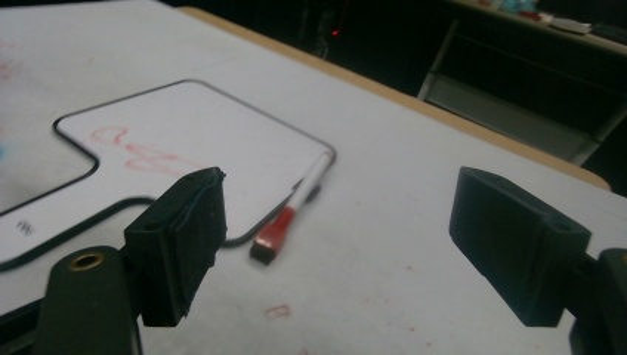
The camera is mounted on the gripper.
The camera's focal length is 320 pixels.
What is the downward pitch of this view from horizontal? 38 deg
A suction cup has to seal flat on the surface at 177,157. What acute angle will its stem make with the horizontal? 89 deg
